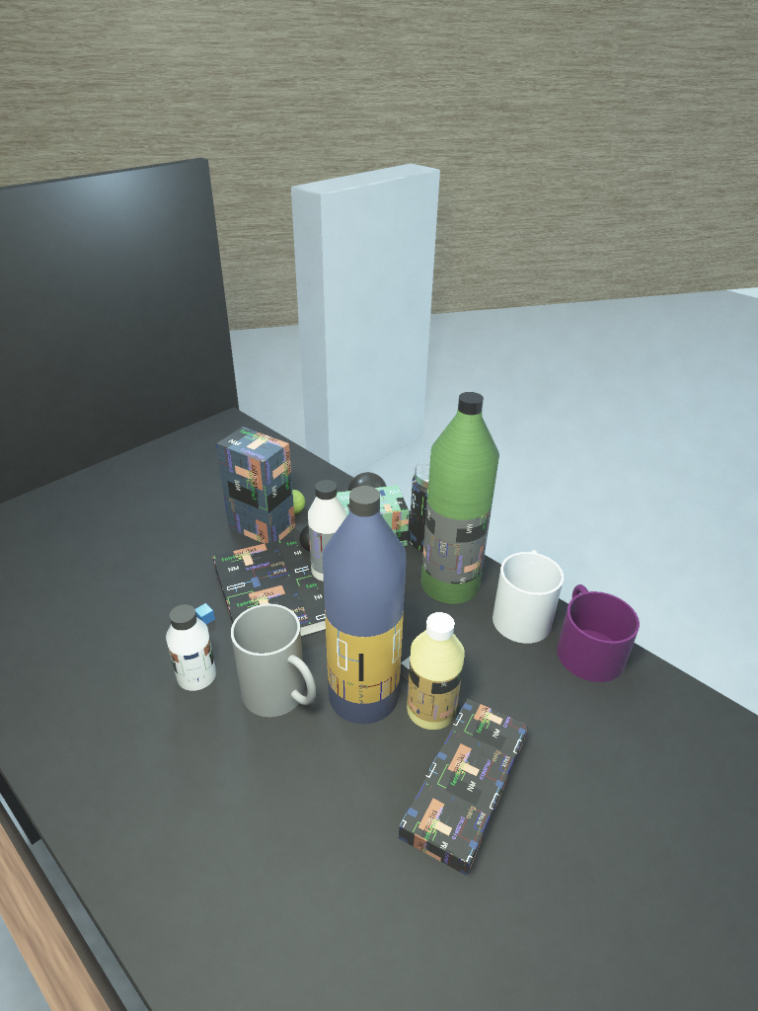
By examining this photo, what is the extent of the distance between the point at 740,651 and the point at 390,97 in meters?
3.073

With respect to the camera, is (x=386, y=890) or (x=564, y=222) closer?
(x=386, y=890)

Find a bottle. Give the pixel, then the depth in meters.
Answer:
(459,505), 0.860 meters

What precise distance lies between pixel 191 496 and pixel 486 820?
73.1 cm

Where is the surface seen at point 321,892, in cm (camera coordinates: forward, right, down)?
(65.4, -5.7, 37.8)

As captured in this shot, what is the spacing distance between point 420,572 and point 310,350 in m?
1.565

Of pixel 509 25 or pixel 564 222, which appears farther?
pixel 564 222

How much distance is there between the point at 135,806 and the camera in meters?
0.720

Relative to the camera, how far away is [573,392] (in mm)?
3393

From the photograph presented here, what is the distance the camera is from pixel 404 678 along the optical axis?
860 millimetres

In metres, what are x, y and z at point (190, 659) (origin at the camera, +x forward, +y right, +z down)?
(0.805, -0.226, 0.185)

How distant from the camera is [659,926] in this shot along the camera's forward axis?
2.083 ft

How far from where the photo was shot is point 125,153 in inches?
129.34

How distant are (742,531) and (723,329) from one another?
2.090 meters

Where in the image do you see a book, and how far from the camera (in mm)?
(271,583), 967 mm

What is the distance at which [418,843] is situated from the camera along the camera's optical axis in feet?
2.233

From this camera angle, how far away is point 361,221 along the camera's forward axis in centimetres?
220.3

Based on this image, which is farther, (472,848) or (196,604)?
(196,604)

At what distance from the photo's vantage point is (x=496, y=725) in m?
0.777
